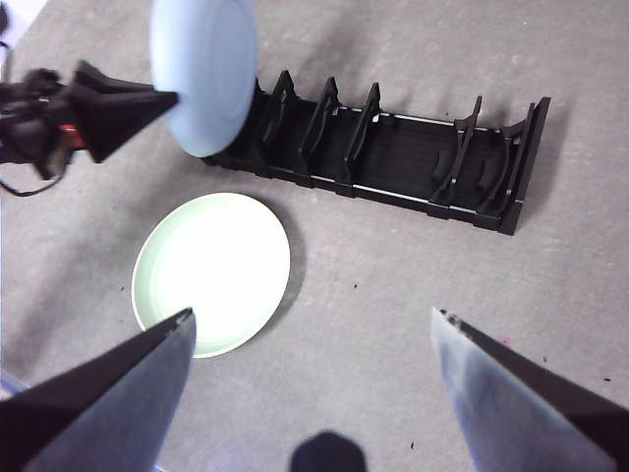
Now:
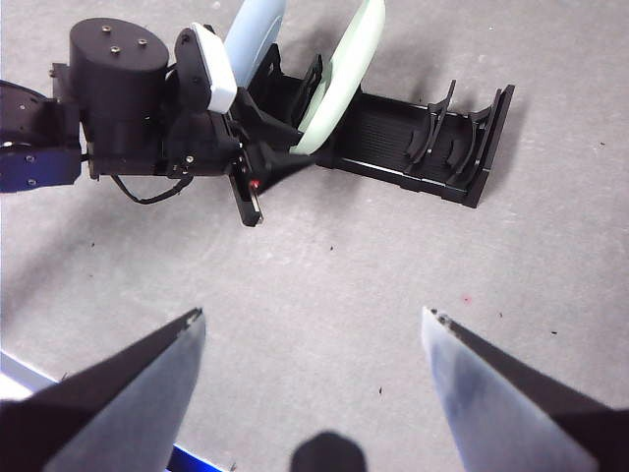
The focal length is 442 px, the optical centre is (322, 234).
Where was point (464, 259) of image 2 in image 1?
[501, 294]
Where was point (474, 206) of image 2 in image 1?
[511, 233]
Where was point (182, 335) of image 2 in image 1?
on the gripper
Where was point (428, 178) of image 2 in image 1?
[457, 205]
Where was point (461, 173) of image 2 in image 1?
[493, 199]
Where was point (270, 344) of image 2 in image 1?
[295, 393]
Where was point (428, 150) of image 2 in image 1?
[453, 179]
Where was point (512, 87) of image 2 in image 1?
[547, 99]
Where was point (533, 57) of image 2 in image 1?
[575, 53]
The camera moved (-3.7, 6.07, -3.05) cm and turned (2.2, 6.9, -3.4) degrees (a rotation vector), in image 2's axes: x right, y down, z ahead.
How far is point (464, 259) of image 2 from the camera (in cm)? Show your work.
Match in image 1: (501, 294)
Lens distortion: small
Corrected for the turn = (501, 294) rotated by (-2.2, -6.9, 3.4) degrees = (438, 317)
Parallax in y = 317 - 259 = 58 px
Pixels from centre = 317 - 234 = 83 px
Depth = (focal length * move down - pixels from centre * move ahead) / parallax = (442 * 6.07 - 83 * (-3.05)) / 58 = (2682.94 - (-253.15)) / 58 = 2936.09 / 58 = 50.6 cm
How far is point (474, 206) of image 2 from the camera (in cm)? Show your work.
Match in image 1: (511, 233)
Lens distortion: small
Corrected for the turn = (511, 233) rotated by (-2.2, -6.9, 3.4) degrees = (450, 259)
Parallax in y = 259 - 206 = 53 px
Pixels from centre = 259 - 234 = 25 px
Depth = (focal length * move down - pixels from centre * move ahead) / parallax = (442 * 6.07 - 25 * (-3.05)) / 53 = (2682.94 - (-76.25)) / 53 = 2759.19 / 53 = 52.1 cm
